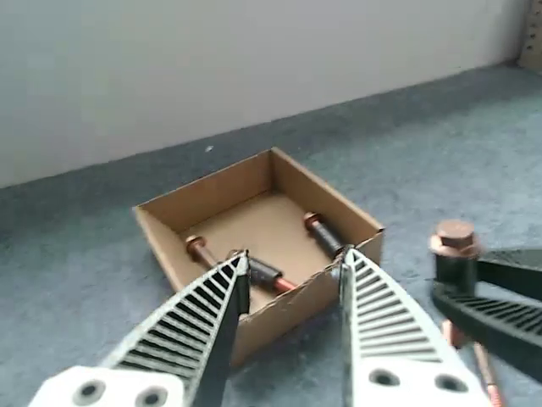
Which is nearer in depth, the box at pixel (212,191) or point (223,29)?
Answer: the box at pixel (212,191)
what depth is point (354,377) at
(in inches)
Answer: ~3.0 inches
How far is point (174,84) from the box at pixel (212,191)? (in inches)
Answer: ~6.6 inches
